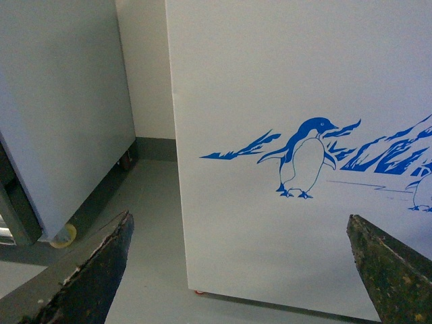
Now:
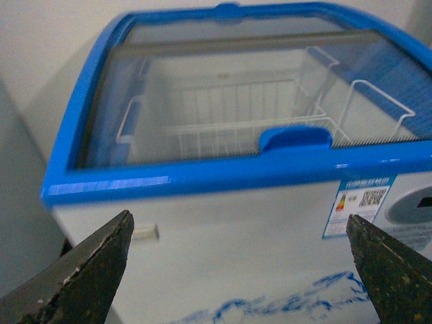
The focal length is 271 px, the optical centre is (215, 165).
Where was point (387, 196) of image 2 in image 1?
out of view
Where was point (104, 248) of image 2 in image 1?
on the gripper
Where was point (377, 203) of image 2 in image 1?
out of view
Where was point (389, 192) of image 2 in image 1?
out of view
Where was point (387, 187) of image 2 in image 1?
out of view
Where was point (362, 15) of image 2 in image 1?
out of view
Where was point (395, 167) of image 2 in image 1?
out of view
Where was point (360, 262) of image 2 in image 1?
on the gripper
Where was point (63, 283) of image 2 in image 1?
on the gripper
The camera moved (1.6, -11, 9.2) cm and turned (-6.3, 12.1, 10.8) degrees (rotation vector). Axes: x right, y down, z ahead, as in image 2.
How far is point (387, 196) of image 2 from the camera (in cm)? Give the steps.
Match in image 1: out of view, so can't triangulate
Depth ≈ 31.4 cm
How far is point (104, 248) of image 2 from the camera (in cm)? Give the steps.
Match in image 1: it moves with the camera, so can't triangulate
Depth ≈ 7.7 cm
